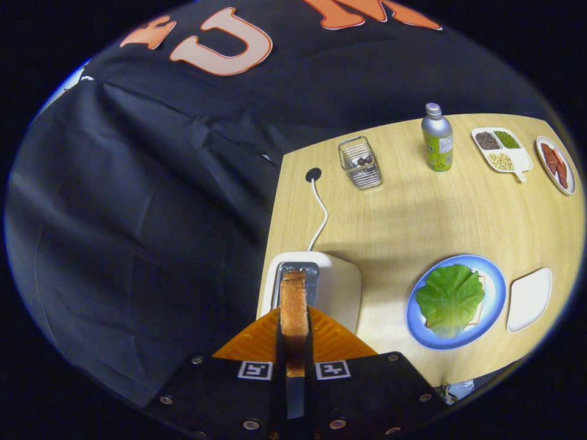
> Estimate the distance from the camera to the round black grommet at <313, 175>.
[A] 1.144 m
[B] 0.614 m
B
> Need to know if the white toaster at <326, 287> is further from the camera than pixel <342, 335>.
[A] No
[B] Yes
B
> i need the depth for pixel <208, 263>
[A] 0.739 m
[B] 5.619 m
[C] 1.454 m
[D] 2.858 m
A
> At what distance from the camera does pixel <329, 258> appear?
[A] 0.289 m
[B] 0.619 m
A
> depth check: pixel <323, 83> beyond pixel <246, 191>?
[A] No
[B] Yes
A
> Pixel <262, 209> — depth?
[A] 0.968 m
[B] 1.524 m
A
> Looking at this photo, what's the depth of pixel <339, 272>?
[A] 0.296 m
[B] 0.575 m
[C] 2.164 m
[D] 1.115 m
A
